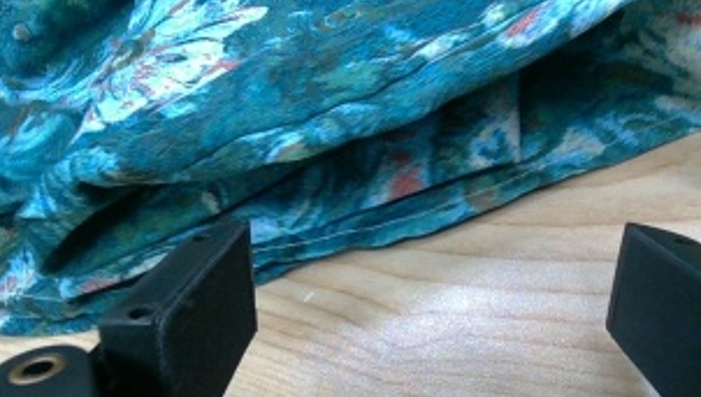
Operator: How far does the spot at pixel x=685, y=91 lie from the point of view of this shot? I need it in mm. Roughly is fine. Number only.
Robot: 131
Operator: Which of these is closer to the viewer: the spot at pixel x=244, y=256 or the spot at pixel x=481, y=31?
Robot: spot at pixel x=244, y=256
Operator: Where along the depth axis is the spot at pixel x=29, y=300, counting from the camera? I need it in mm. Roughly is fine. Number only.
Robot: 170
Operator: What's nearer the camera in this picture, the spot at pixel x=602, y=8 or the spot at pixel x=80, y=177?
Robot: spot at pixel x=602, y=8
Operator: Give the depth of the spot at pixel x=497, y=386 relative to the camera. I need it in mm. Roughly is fine. Number only.
Robot: 107
Operator: how far away is the spot at pixel x=497, y=386 from the spot at pixel x=244, y=256
I need it in mm. Roughly is fine. Number only.
Robot: 62
